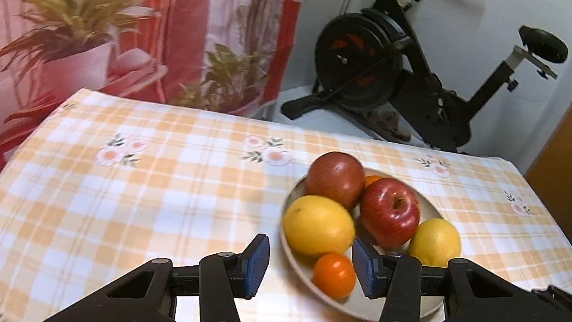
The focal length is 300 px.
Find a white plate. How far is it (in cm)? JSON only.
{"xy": [356, 299], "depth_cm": 24.8}
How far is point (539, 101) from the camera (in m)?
1.019
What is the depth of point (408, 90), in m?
1.212
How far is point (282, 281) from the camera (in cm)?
25.2
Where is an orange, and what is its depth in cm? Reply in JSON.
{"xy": [334, 274], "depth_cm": 22.8}
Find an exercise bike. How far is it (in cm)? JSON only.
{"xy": [360, 49], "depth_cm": 124.5}
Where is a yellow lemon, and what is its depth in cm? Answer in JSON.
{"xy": [316, 225], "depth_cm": 24.4}
